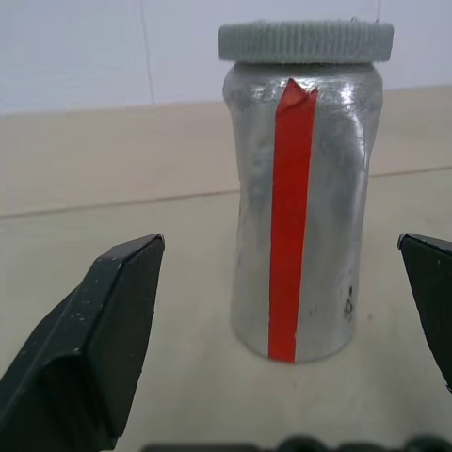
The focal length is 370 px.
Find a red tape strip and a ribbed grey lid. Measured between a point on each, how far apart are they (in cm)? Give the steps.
Red tape strip: pixel (296, 110), depth: about 9.4 cm
Ribbed grey lid: pixel (325, 41), depth: about 8.7 cm
Difference across the image: about 1.5 cm
Depth difference = 9.4 - 8.7 = 0.7 cm
Straight-line distance = sqrt(difference across the image^2 + depth difference^2) = sqrt(1.5^2 + 0.7^2) = 1.7 cm
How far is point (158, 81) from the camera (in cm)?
55.7
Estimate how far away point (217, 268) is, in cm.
17.1
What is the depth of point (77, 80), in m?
0.532
